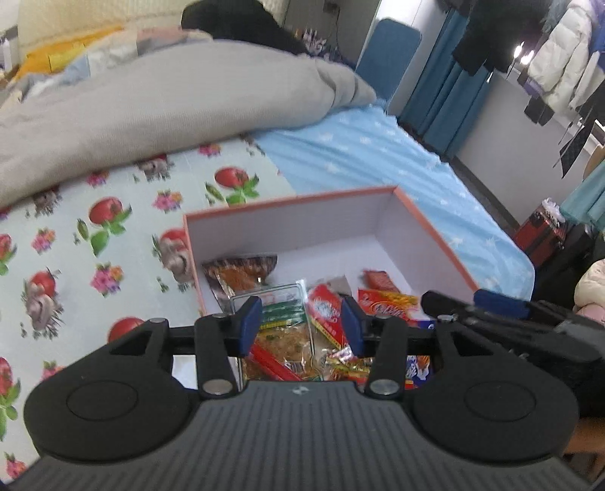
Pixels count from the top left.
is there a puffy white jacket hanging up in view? Yes, a white puffy jacket hangs at the upper right.
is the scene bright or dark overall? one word bright
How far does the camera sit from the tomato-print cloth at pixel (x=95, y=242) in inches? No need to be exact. roughly 15 inches
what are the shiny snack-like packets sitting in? an open box
